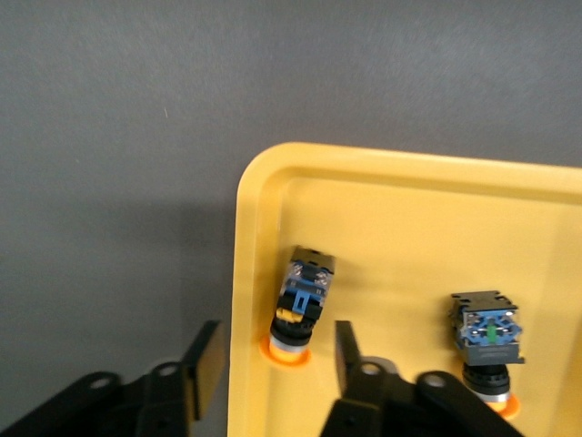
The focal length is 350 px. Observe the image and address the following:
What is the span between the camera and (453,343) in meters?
0.26

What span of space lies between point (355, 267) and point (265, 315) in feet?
0.24

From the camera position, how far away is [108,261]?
28.0 centimetres

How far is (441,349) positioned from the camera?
0.26 metres

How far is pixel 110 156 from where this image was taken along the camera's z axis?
26.1cm

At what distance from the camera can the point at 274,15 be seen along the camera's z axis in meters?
0.23

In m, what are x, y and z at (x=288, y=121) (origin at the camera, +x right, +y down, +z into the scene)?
(-0.003, -0.067, 0.239)

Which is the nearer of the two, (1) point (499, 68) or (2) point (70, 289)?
(1) point (499, 68)

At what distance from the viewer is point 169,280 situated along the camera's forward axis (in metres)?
0.28

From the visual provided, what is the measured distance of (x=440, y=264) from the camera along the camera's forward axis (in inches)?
9.69

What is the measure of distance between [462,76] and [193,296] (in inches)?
9.67

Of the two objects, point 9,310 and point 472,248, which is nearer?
point 472,248

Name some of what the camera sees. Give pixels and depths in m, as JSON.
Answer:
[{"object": "yellow-capped button", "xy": [300, 306], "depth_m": 0.223}, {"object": "yellow tray", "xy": [265, 181], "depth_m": 0.220}]

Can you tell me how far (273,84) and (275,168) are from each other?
0.203 ft

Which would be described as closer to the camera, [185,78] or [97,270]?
[185,78]

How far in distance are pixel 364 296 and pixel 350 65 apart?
0.525 ft

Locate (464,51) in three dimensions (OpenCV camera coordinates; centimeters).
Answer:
(10.6, -10.5, 21.7)

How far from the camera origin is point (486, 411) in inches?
3.72
